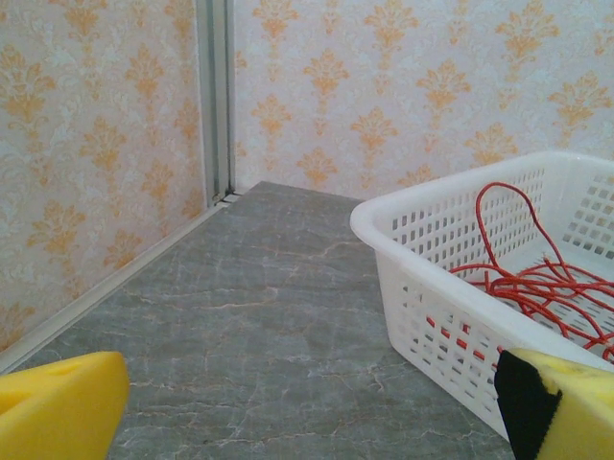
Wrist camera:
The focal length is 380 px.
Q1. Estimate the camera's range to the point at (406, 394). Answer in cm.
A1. 24.6

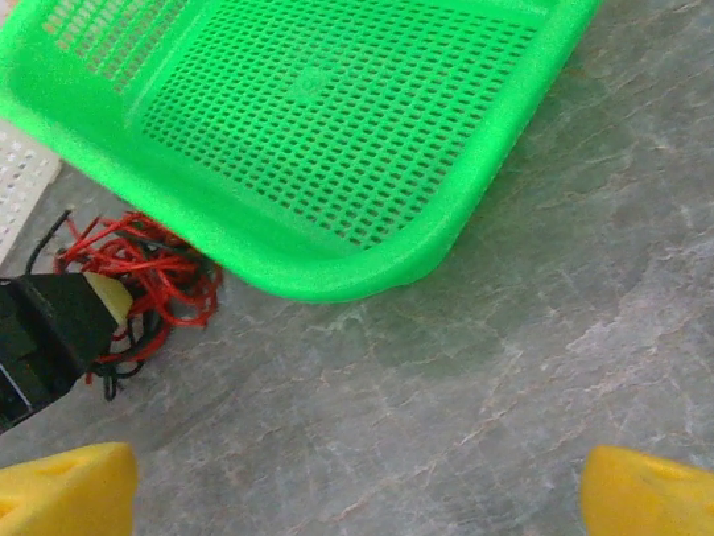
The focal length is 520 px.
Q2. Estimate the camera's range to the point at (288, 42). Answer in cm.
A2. 38.4

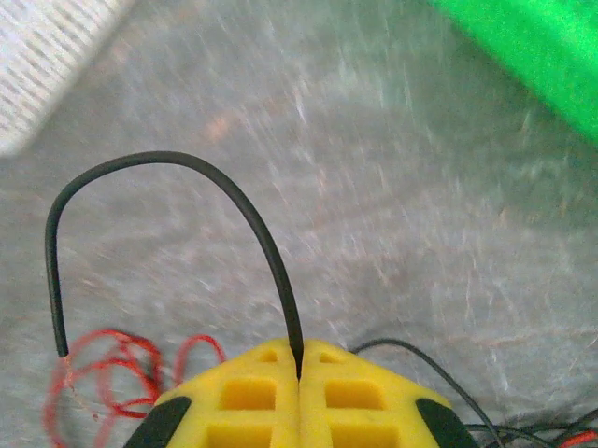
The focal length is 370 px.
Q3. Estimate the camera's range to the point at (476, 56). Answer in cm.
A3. 22.0

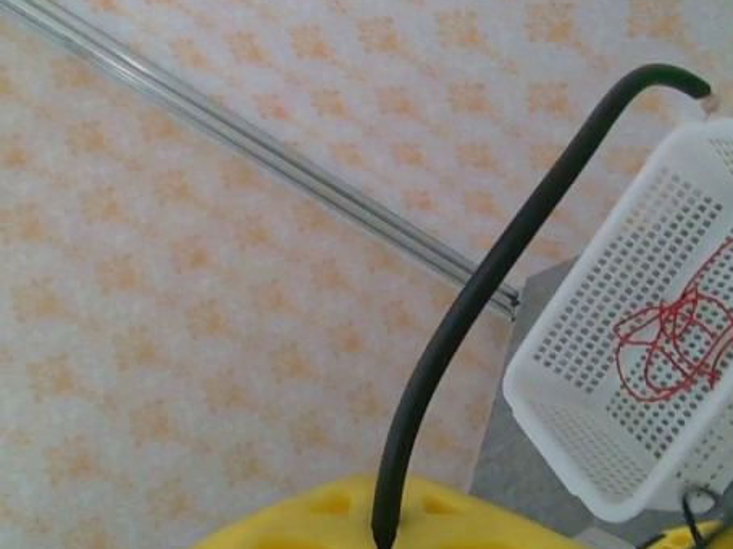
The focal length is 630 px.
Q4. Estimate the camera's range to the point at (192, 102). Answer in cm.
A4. 87.8

